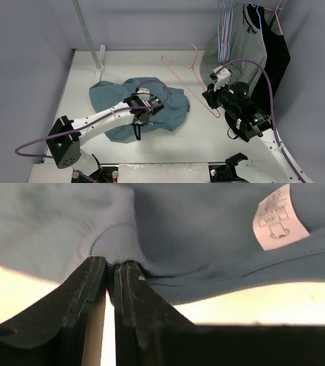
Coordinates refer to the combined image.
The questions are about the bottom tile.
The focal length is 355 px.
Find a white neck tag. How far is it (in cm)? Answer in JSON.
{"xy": [279, 217], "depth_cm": 20.4}
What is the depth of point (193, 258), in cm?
22.1
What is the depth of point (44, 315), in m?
0.084
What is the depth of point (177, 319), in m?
0.082
